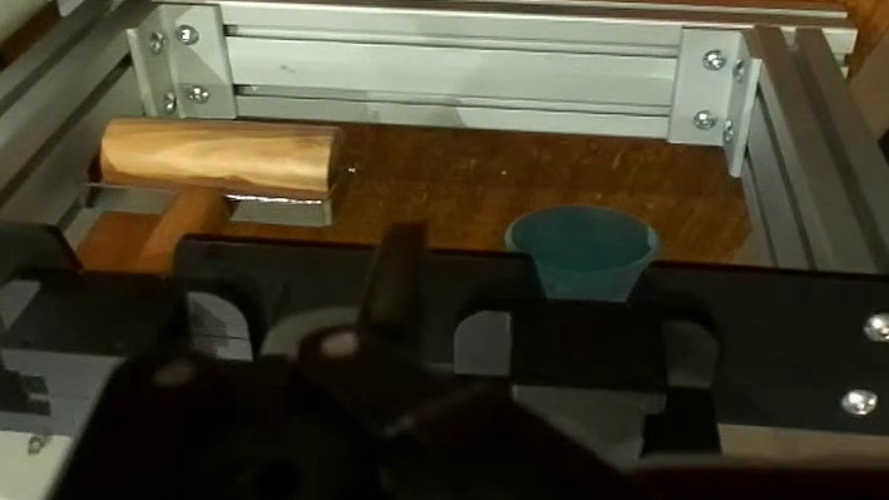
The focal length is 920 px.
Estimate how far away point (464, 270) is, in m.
0.344
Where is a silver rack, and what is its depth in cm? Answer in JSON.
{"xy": [453, 68], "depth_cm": 55.3}
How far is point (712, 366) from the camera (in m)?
0.349
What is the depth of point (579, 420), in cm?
32.1
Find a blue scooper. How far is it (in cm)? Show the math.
Position in the image: (582, 247)
Edge pixels: (511, 249), (656, 257)
Size in pixels = sqrt((656 - 511)**2 + (257 - 249)**2) = 145 px
Actual size ~ 6.5 cm
Depth = focal length * actual size / size in pixels = 920 * 6.5 / 145 = 41.2 cm
